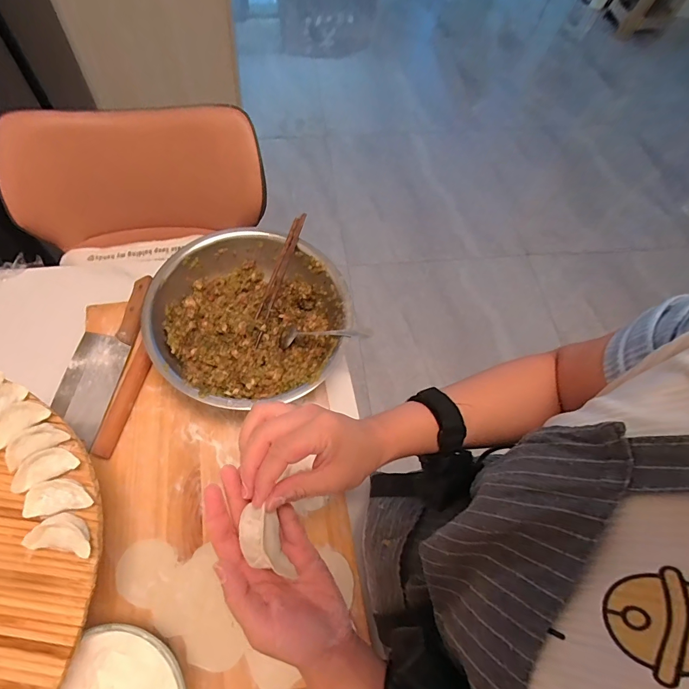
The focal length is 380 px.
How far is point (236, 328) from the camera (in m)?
0.540
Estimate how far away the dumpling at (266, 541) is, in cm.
28.3
